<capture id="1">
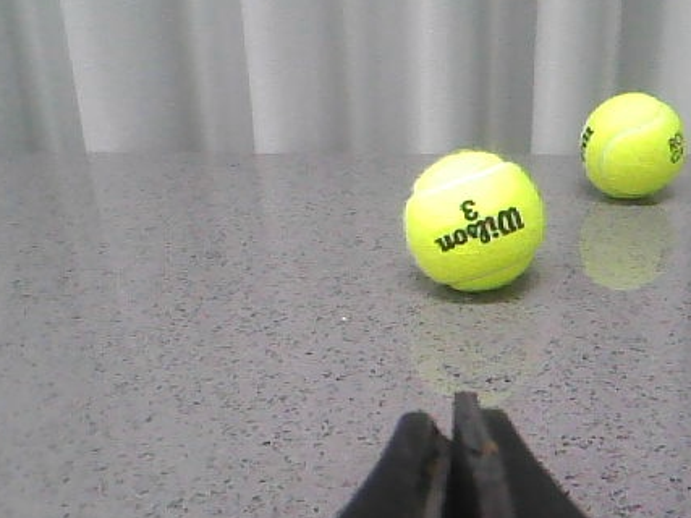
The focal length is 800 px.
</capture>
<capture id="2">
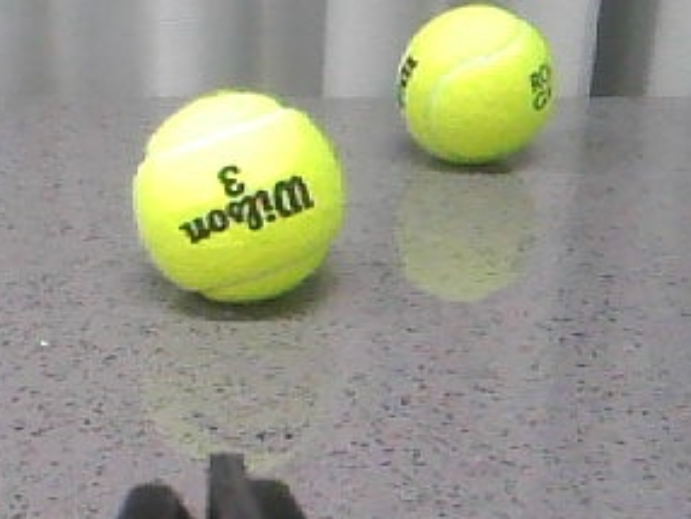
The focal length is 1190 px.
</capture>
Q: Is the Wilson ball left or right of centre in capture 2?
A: Left.
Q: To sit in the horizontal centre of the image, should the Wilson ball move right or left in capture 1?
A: Left.
